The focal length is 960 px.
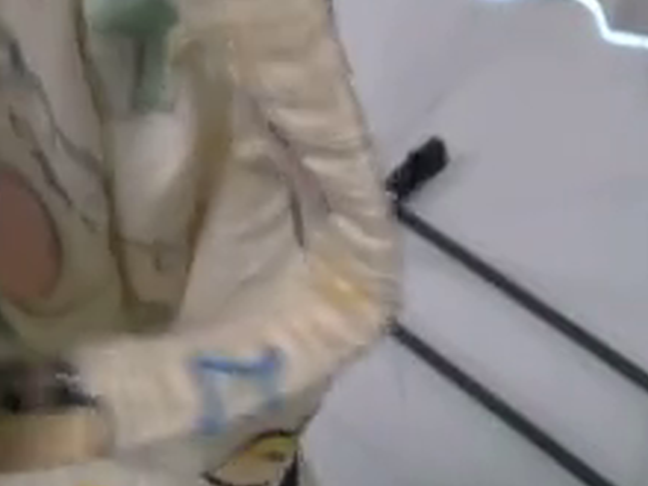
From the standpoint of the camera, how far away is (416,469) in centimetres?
113.4

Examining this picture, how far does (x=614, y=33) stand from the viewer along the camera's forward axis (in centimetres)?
149.2

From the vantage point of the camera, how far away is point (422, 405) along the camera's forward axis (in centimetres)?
117.8

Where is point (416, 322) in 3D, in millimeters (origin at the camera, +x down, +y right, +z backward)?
(101, 117, -1238)

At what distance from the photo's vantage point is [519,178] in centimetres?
136.0

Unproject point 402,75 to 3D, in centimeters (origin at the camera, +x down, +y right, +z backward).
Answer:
(-26.4, 11.9, -148.2)

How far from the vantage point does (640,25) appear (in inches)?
57.54

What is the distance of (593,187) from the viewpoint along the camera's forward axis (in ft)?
4.41

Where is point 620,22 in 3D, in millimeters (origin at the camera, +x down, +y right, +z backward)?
(-344, 456, -1477)

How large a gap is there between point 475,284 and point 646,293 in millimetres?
217

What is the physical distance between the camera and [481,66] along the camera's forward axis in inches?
58.29

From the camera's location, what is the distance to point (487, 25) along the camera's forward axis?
1.53 m

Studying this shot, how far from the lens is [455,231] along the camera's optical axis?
1.32m
